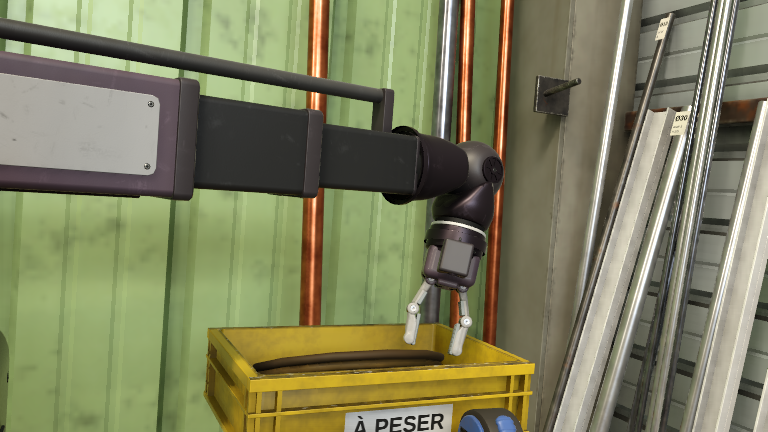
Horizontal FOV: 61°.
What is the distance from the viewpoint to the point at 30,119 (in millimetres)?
440

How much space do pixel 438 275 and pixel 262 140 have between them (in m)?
0.25

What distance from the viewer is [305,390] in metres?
0.57

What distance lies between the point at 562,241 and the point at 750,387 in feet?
1.34

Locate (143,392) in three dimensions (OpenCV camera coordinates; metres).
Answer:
(-0.432, 0.317, 1.160)

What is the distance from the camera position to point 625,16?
1.24 metres

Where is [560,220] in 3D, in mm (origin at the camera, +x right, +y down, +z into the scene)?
(351, 9, 1287)

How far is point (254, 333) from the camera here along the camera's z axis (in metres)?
0.74

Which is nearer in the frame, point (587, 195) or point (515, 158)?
point (587, 195)

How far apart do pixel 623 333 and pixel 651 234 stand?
18.1cm

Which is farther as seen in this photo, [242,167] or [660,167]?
[660,167]

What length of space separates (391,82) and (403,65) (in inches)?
1.80

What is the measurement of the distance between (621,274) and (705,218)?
19.0cm

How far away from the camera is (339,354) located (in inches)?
23.50

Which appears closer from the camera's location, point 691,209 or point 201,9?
point 691,209

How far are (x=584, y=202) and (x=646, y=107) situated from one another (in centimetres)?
21.7

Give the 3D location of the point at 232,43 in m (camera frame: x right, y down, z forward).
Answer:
(-0.278, -0.317, 1.187)

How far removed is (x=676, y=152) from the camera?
1148mm

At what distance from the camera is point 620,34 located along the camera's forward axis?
48.80 inches

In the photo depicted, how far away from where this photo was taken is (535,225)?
1324mm

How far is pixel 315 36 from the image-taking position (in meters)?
1.09

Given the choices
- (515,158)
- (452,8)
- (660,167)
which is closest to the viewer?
(660,167)

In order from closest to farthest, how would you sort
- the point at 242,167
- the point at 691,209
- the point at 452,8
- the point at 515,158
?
1. the point at 242,167
2. the point at 691,209
3. the point at 452,8
4. the point at 515,158
